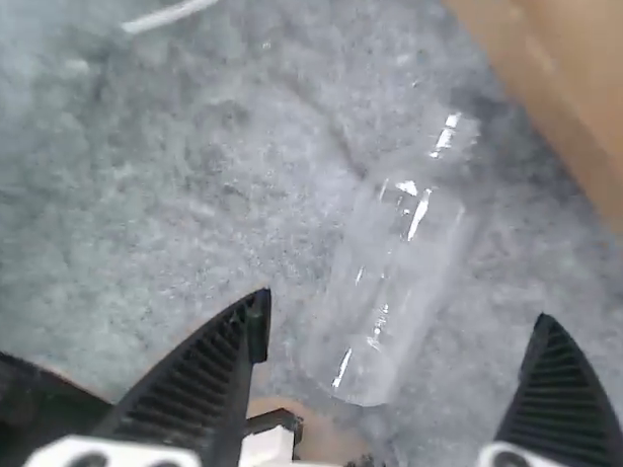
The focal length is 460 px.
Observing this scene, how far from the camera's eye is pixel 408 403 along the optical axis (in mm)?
224

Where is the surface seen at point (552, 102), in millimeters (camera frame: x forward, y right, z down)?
(146, 78, -42)

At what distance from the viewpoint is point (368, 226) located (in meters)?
0.188

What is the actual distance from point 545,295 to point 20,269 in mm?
227

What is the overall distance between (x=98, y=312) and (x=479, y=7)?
19.1cm

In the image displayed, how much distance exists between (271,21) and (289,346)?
13.6 centimetres

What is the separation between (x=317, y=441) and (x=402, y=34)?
19.3cm

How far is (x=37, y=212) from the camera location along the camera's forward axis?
0.627 ft

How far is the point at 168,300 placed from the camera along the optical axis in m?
0.205

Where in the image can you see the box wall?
(558, 81)

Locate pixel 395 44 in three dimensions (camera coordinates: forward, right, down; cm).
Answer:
(16.4, 3.0, -6.8)

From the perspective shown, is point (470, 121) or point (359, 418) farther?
point (359, 418)

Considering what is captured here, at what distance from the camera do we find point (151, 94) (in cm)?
17.2

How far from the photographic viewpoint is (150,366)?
218 millimetres

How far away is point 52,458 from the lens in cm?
7.2

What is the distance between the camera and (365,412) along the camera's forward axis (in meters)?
0.228

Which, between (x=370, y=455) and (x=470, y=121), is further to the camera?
(x=370, y=455)

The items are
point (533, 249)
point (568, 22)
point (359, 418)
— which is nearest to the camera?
point (568, 22)
